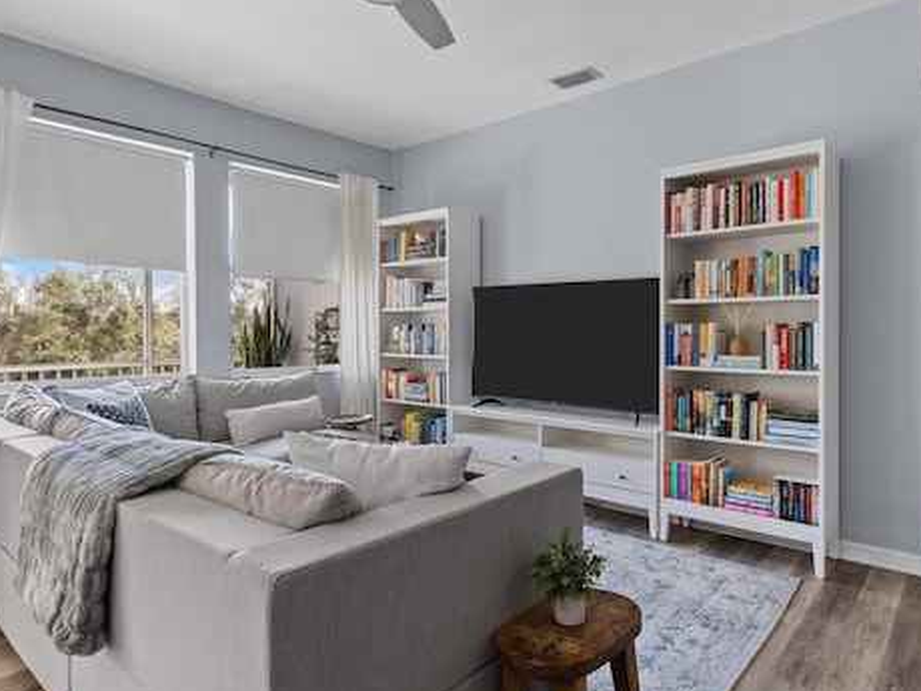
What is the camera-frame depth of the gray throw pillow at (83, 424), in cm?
214.1
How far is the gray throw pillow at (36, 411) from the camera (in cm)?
259.5
